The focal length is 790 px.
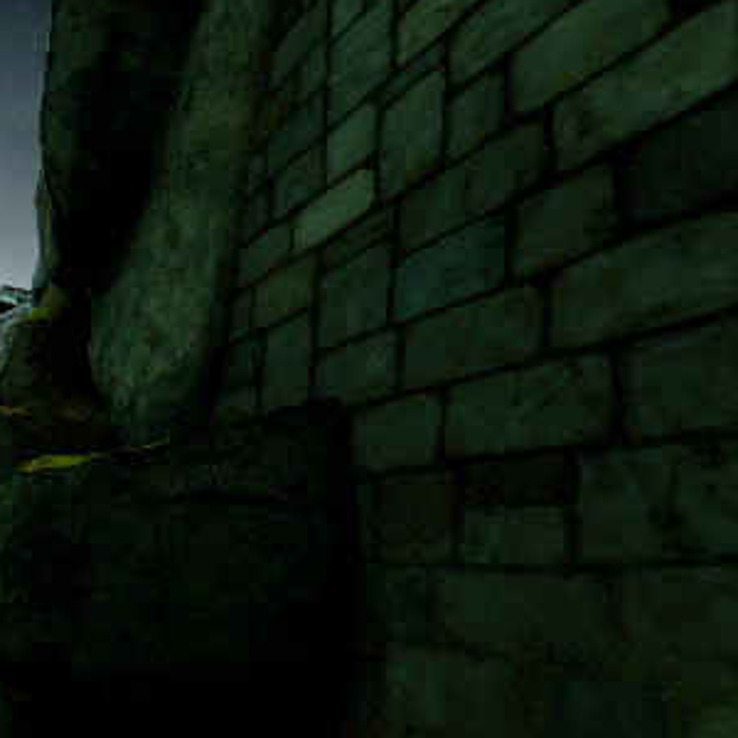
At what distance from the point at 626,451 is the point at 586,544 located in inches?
16.7

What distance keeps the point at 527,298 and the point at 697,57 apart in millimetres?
1174

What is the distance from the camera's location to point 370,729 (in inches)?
171

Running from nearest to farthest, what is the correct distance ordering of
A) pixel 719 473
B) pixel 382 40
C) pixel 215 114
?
pixel 719 473 → pixel 382 40 → pixel 215 114

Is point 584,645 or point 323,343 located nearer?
point 584,645

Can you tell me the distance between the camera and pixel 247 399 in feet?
20.8

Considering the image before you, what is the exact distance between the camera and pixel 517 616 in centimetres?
369

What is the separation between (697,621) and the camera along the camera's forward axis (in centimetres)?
304

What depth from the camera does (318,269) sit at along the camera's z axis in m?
5.74

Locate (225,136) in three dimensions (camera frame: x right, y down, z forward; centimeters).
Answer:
(-139, -217, 737)

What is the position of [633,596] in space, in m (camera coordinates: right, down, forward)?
(0.99, 0.89, 3.26)

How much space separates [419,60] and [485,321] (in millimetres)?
1954

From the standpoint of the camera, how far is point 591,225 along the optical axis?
12.4 ft

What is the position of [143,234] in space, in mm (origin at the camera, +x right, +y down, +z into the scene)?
(-2425, -1421, 8172)

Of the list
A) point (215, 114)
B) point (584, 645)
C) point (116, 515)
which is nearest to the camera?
point (584, 645)

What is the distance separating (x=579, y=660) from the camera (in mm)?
3388

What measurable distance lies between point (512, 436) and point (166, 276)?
471 cm

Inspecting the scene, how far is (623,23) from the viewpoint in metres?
3.87

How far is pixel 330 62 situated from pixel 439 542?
3.84m

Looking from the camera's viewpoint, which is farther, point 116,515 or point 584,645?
point 116,515

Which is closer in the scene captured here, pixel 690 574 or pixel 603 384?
pixel 690 574

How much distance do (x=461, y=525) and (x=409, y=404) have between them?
815mm

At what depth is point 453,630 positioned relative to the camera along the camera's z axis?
3.99m
